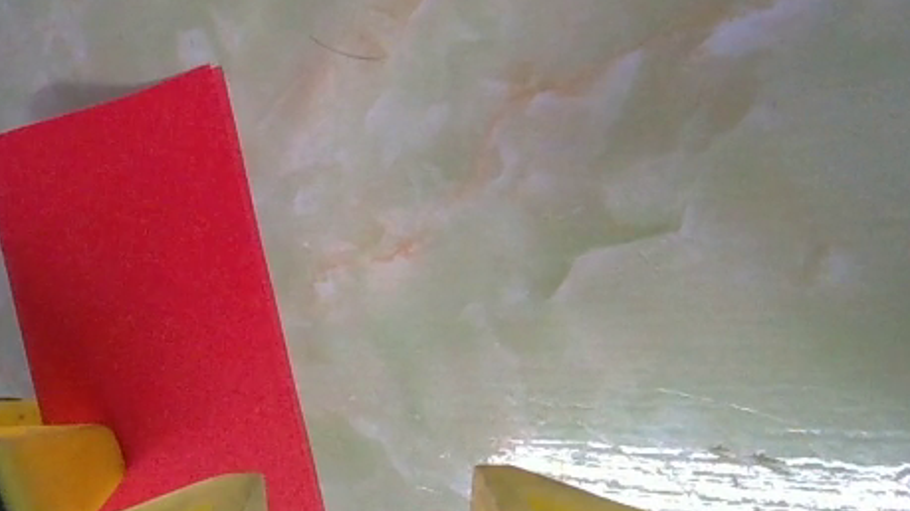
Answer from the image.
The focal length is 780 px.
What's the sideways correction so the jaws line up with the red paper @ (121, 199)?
65 millimetres to the left.
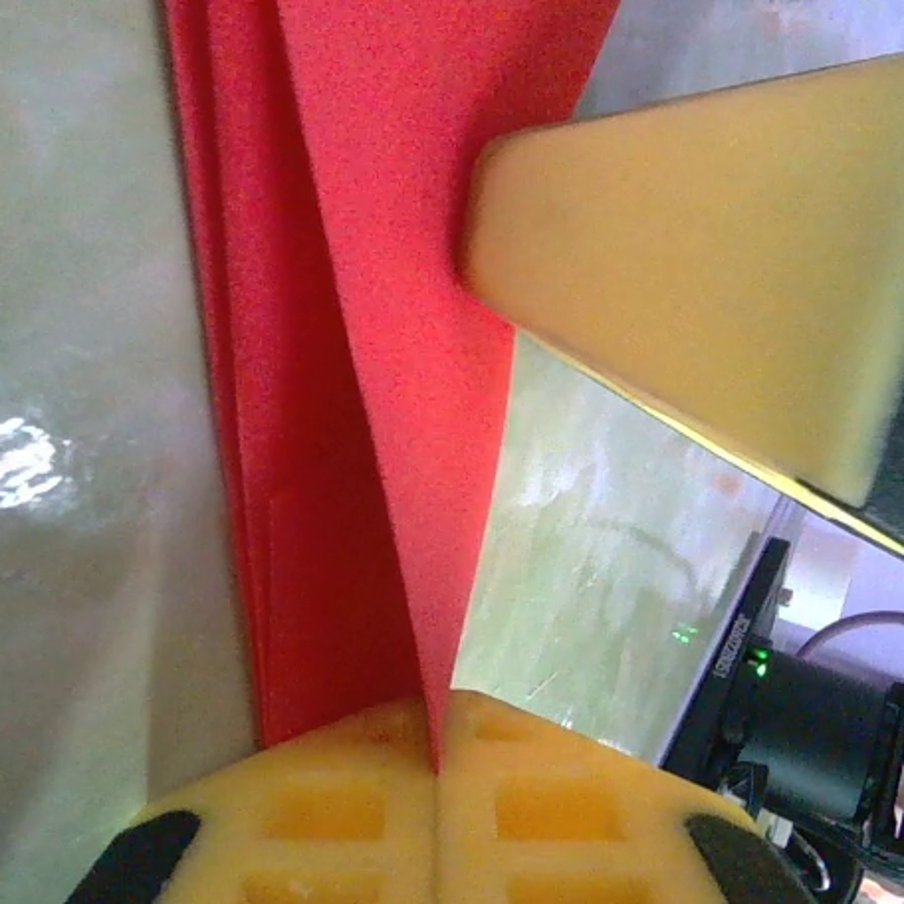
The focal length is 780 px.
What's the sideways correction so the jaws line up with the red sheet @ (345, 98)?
7 millimetres to the left.
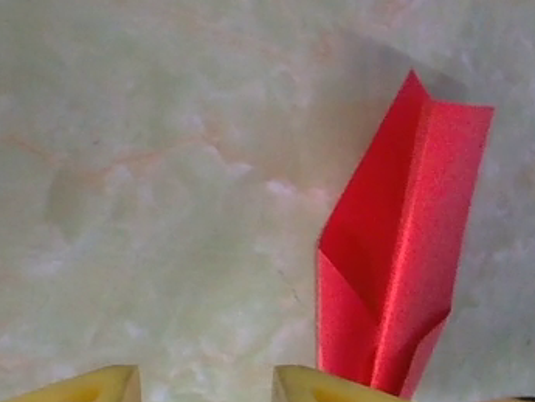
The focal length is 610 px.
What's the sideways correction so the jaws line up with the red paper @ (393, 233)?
71 millimetres to the right.
